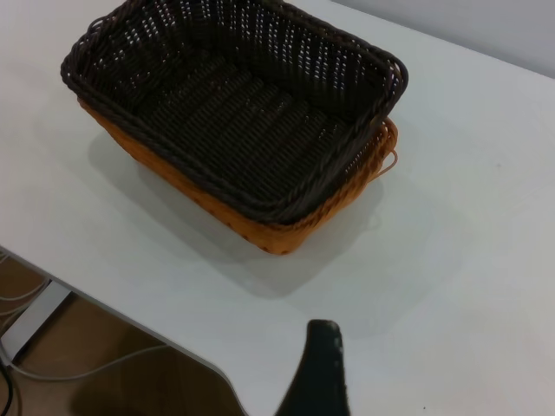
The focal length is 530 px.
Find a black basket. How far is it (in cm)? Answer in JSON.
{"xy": [255, 97], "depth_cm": 61.0}
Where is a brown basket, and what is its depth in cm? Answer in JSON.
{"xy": [276, 238], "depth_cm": 45.3}
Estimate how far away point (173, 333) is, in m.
0.484
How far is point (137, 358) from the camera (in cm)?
116.8
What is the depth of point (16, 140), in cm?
60.8
